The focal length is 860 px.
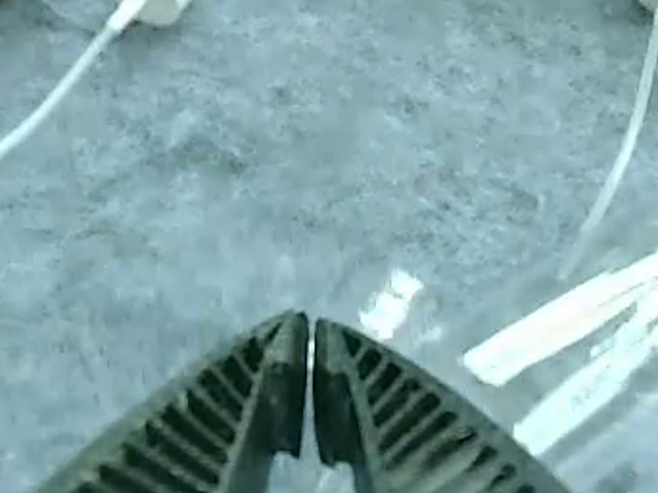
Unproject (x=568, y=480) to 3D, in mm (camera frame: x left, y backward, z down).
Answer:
(-50, -181, 48)

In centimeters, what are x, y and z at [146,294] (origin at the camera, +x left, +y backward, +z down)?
(4.3, -20.8, 1.1)

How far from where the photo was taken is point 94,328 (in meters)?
0.20

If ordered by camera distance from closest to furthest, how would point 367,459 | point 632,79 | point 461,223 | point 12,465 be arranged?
1. point 367,459
2. point 12,465
3. point 461,223
4. point 632,79

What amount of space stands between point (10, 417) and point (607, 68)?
17.8 cm

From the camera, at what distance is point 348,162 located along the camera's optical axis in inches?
8.93

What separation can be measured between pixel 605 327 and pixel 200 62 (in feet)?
0.44

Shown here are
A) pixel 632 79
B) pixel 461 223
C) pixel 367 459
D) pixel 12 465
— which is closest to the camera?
pixel 367 459

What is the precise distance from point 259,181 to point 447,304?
0.06 meters

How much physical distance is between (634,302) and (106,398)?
122 mm

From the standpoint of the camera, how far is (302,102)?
9.39 inches

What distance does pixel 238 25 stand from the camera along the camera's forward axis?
256 mm

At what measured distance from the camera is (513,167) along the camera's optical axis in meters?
0.22

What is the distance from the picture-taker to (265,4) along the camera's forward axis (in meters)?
0.26

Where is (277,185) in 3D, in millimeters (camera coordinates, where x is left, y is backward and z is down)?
(13, -224, -16)

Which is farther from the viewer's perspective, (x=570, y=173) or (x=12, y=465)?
(x=570, y=173)

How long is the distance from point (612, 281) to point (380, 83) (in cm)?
8.5

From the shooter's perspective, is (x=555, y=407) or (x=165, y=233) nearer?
(x=555, y=407)

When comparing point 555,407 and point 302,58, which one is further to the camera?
point 302,58

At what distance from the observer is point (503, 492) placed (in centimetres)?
9.2

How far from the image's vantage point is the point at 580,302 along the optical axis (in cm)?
20.2

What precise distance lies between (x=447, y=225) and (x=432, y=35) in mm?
68

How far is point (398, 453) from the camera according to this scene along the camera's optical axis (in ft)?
0.33
